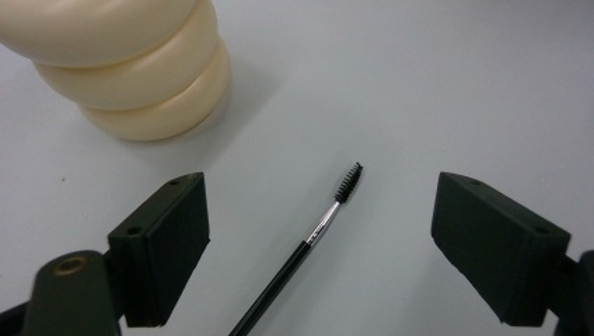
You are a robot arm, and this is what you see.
How far from the camera would you say the surface at (503, 52) is? Give it in cm.

22.4 centimetres

Estimate the camera's range to the thin black spoolie brush seen at (329, 216). Give it in cm.

17.4 centimetres

what is distance of the surface at (210, 298) to the camera
Give it in cm.

15.9 centimetres

How far does the camera sit from the surface at (278, 97)? Give it in cm.

21.5 centimetres

how far the thin black spoolie brush seen at (329, 216) from the surface at (534, 115)
Give it in cm.

15.4 centimetres

the depth at the surface at (425, 283)? Give it in cm.

15.8 centimetres

